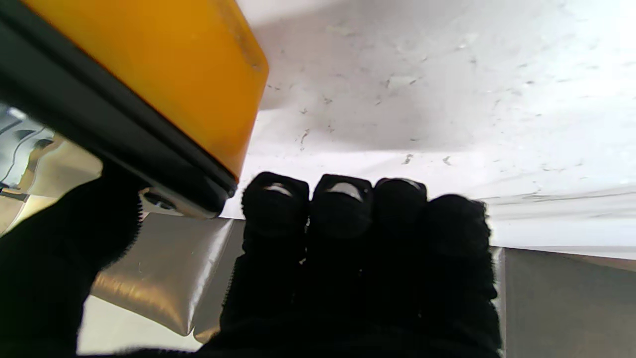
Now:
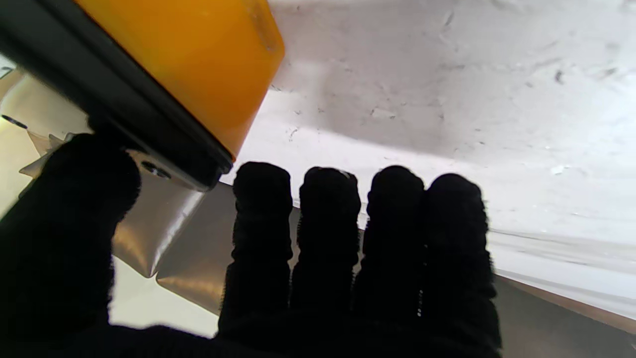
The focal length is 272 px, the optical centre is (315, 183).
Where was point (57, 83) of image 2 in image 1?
moved
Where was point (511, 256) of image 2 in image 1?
[585, 227]
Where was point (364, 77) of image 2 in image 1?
[369, 38]
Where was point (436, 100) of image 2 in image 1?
[463, 41]
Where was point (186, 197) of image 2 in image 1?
[209, 242]
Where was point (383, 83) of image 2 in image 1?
[394, 38]
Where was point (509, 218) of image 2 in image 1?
[577, 177]
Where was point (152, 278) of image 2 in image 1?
[189, 336]
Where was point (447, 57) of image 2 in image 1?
out of view
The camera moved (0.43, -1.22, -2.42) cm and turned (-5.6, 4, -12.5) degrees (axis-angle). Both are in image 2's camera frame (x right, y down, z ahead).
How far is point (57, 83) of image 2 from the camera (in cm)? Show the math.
Same point in image 1: it moved, so can't triangulate
Depth ≈ 6.1 cm
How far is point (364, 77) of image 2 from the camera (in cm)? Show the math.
Same point in image 1: (369, 38)
Lens distortion: small
With the camera's turn undone = (369, 38) rotated by (5.6, -4, 12.5) degrees = (386, 19)
Shift in y = 19 - 77 = -58 px
Pixels from centre = 19 - 183 = -164 px
Depth = (focal length · move down - pixels from centre · move ahead) / shift = (272 · (-1.22) - (-164) · (-2.42)) / (-58) = (-331.84 - 396.88) / (-58) = -728.72 / (-58) = 12.6 cm
